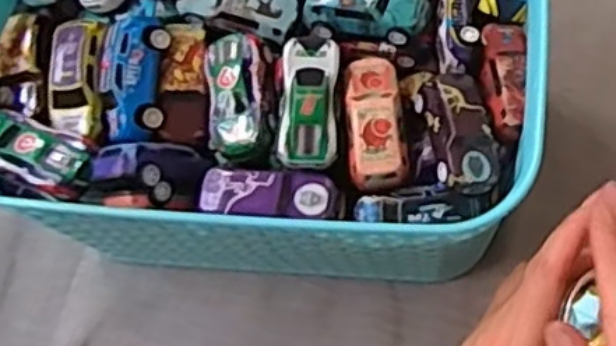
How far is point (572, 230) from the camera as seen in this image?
34.1 cm

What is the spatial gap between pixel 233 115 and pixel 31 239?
18.9 cm

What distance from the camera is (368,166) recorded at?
384 mm

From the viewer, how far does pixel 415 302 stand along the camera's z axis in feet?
1.59

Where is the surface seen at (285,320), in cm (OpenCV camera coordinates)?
(-0.9, 8.2, 48.7)

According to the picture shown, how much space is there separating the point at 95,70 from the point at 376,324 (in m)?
0.20

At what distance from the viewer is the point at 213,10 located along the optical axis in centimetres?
42.6

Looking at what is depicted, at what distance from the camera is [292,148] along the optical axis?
38.8 centimetres

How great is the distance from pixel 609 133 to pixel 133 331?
304 millimetres

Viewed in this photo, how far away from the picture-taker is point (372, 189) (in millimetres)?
391

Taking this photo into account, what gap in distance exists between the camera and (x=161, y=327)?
1.651 ft

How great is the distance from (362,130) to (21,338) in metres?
0.24

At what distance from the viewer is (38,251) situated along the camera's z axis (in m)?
0.53

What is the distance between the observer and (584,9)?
0.53 m

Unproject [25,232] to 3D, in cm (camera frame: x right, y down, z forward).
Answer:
(-15.9, 3.2, 53.2)

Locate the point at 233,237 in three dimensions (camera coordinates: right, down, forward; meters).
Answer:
(-0.032, 0.029, 0.409)
